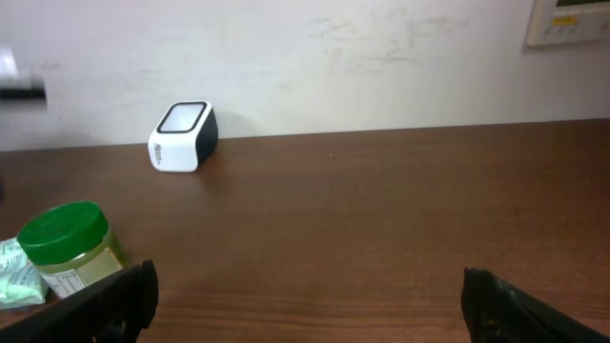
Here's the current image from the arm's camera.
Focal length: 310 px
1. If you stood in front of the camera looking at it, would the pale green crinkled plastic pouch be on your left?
no
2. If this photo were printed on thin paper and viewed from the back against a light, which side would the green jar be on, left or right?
right
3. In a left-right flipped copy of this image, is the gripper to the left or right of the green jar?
left
